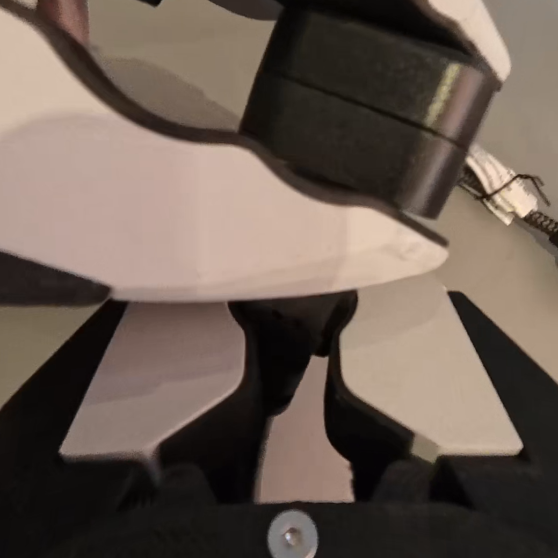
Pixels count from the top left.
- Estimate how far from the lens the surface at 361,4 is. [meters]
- 0.063 meters
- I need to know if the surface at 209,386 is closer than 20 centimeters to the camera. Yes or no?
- yes
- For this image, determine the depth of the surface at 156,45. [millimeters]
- 207 millimeters
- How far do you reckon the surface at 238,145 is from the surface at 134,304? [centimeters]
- 5.0 centimeters
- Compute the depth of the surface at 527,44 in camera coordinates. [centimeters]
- 26.7 centimeters
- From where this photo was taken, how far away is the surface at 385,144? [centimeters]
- 6.1 centimeters
